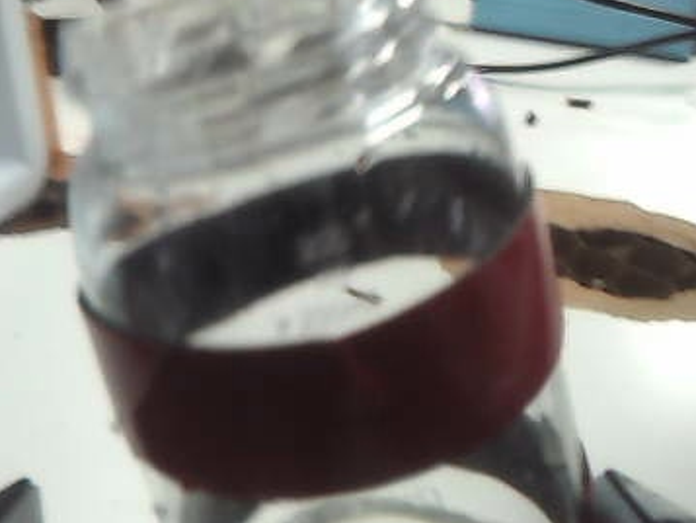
The range from the camera to pixel (16, 391) is 11 inches.
Of pixel (69, 129) and pixel (22, 264), the one in front from the camera's view is pixel (22, 264).
Between pixel (595, 301) and pixel (562, 264), the distance is 1 inch.
In this image, the depth of pixel (595, 301) is roughly 12 inches.
The distance from the camera to pixel (562, 264) is 12 inches.
The image puts pixel (30, 272) at a depth of 13 inches.
